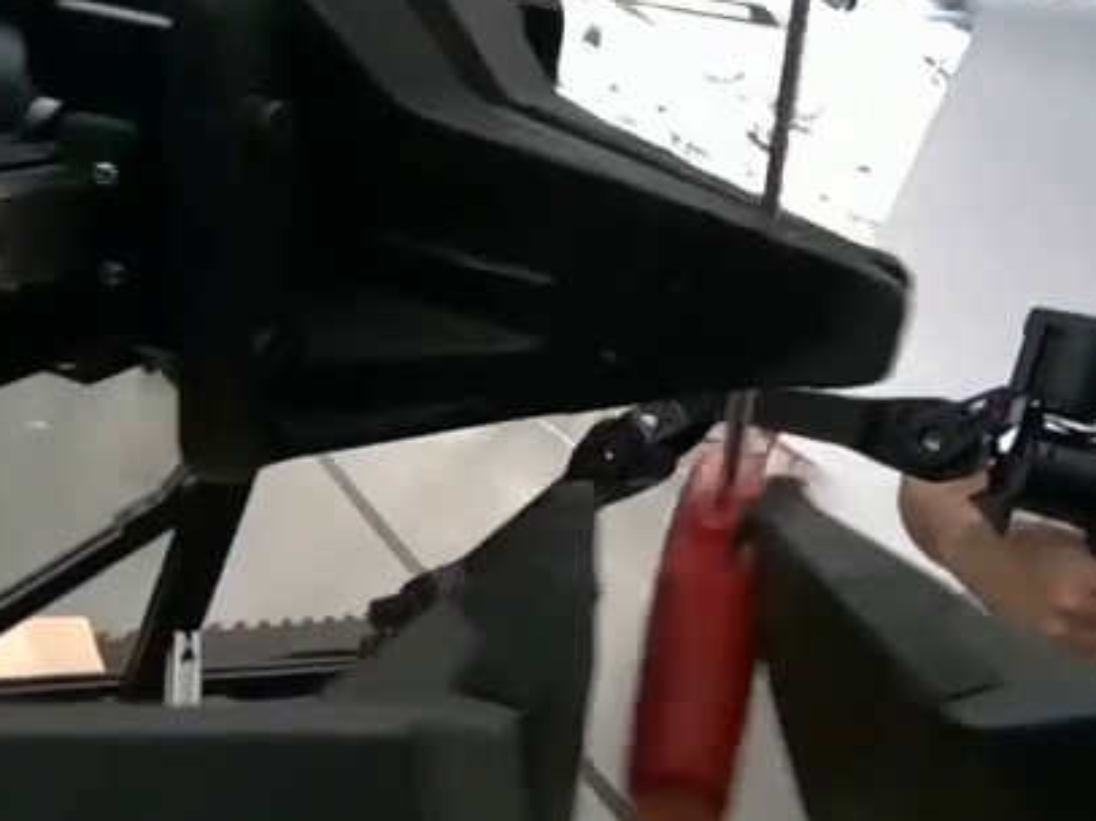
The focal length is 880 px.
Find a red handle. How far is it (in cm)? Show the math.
Location: (689, 638)
Opposite edges: (647, 640), (754, 655)
Size in the image = sqrt((754 - 647)^2 + (655 - 640)^2) = 108 px
Actual size ≈ 1.2 cm
Depth = focal length * actual size / size in the image = 880 * 1.2 / 108 = 9.8 cm
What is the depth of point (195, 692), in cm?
68.3
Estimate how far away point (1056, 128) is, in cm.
328.1
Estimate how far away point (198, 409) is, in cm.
10.1
